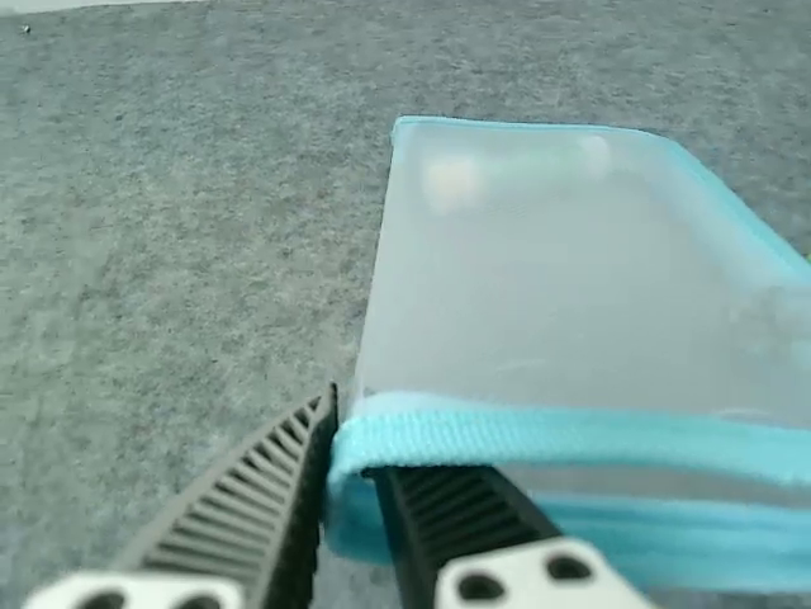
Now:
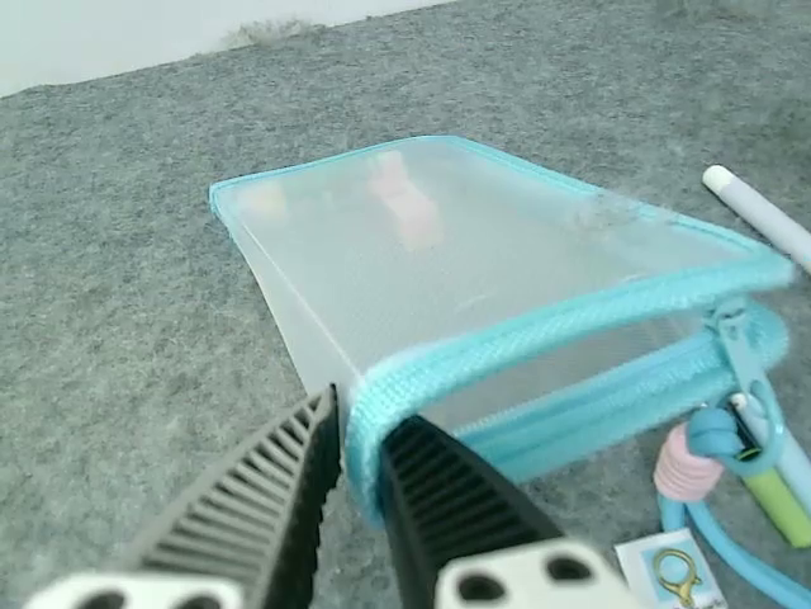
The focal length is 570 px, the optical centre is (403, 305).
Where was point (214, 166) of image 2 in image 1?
[415, 100]
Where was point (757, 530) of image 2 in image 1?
out of view
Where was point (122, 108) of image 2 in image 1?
[330, 25]
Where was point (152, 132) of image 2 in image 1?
[358, 54]
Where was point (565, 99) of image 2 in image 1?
out of view
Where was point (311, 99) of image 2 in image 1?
[523, 47]
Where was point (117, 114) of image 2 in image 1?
[325, 31]
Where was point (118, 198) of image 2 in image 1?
[319, 114]
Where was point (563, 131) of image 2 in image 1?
[806, 130]
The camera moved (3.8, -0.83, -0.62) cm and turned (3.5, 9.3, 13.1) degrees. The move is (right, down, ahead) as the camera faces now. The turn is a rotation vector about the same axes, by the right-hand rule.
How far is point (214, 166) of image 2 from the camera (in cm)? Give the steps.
In image 1: (415, 100)
Lens distortion: small
With the camera's turn undone = (415, 100) rotated by (-3.5, -9.3, -13.1) degrees = (280, 148)
Disparity in x = 280 - 214 = 66 px
Pixels from centre = 280 - 403 = -123 px
Depth = (focal length × move right - pixels from centre × move ahead) / disparity = (570 × 3.8 - (-123) × (-0.62)) / 66 = (2166 - 76.26) / 66 = 2089.74 / 66 = 31.7 cm
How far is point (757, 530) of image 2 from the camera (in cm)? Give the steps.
In image 1: out of view, so can't triangulate
Estimated depth ≈ 18.3 cm
